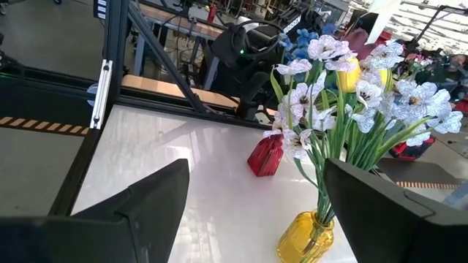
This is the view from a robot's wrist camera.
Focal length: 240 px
### Tell me the distance from the viewpoint to the yellow vase at (306, 235).
(A) 34.3 cm
(B) 54.1 cm
(A)

### Say how far the spot at pixel (217, 45) is from the yellow vase at (306, 235).
(A) 22.7 cm
(B) 36.3 cm
(B)

### In terms of distance to the camera, which is greater: the spot at pixel (98, 111) or the spot at pixel (441, 170)?
(A) the spot at pixel (98, 111)
(B) the spot at pixel (441, 170)
(B)

